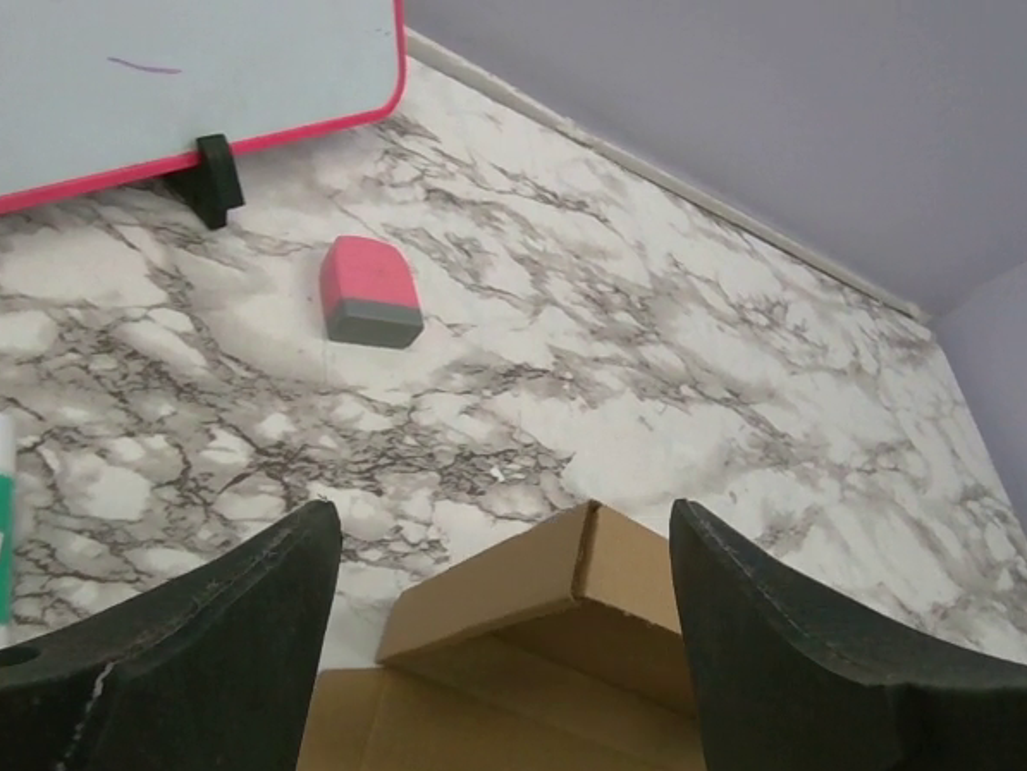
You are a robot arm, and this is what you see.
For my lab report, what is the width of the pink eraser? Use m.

0.045 meters.

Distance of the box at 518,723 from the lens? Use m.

0.319 meters.

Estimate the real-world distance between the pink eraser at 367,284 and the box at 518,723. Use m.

0.211 meters.

